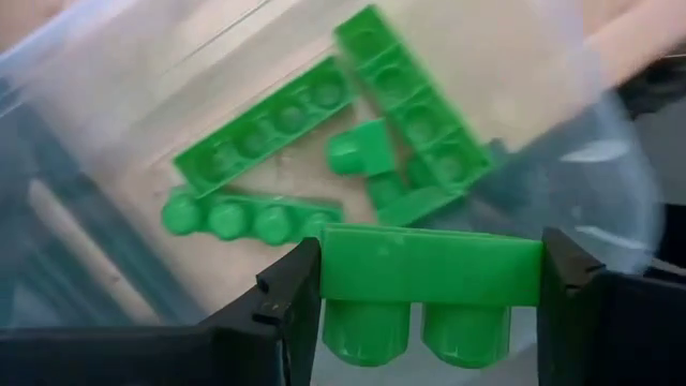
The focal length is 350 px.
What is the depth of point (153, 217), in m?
0.280
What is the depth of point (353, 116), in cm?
26.0
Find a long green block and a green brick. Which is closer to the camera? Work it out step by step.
Long green block: at (387, 264), depth ~ 9.7 cm
Green brick: at (272, 219), depth ~ 24.8 cm
Compare the depths: 9.7 < 24.8
Closer to the camera: long green block
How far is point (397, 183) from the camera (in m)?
0.243
